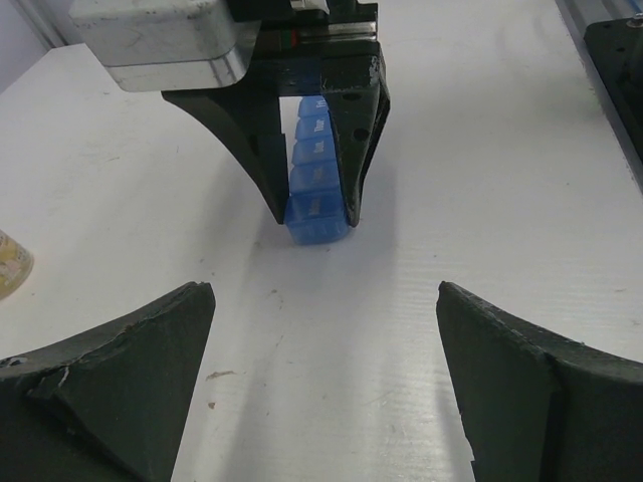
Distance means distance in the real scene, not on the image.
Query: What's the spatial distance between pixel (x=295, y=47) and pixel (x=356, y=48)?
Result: roughly 2 cm
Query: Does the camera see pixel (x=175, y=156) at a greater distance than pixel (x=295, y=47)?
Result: yes
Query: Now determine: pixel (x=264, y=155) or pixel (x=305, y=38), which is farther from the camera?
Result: pixel (x=264, y=155)
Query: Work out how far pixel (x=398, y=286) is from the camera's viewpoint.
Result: roughly 23 cm
